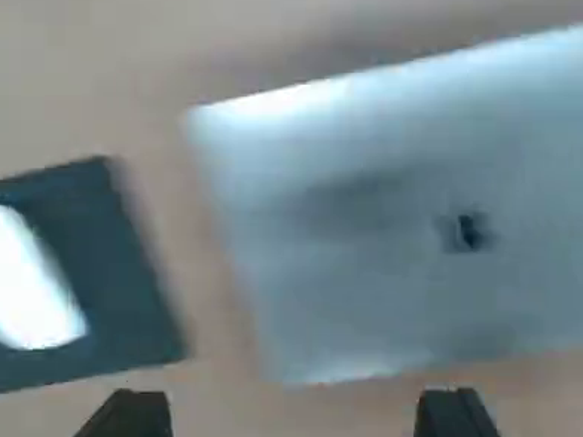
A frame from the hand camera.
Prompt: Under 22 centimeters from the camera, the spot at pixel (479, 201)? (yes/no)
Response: no

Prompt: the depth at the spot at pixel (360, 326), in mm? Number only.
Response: 397

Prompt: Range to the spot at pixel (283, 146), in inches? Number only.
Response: 14.1

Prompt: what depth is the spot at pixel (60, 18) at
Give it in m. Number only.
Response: 0.355

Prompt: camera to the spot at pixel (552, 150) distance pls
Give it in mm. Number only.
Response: 336

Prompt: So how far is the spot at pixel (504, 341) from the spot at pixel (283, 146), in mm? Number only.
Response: 203

